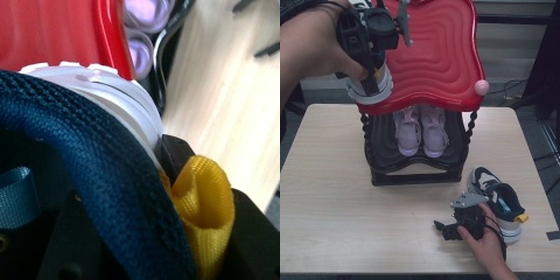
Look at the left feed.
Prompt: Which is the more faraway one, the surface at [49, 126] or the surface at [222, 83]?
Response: The surface at [222, 83].

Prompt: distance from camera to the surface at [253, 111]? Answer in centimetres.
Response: 45.5 cm.

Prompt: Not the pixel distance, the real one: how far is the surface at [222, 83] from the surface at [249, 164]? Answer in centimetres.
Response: 15.4 cm.

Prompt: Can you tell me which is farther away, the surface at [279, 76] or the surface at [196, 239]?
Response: The surface at [279, 76].

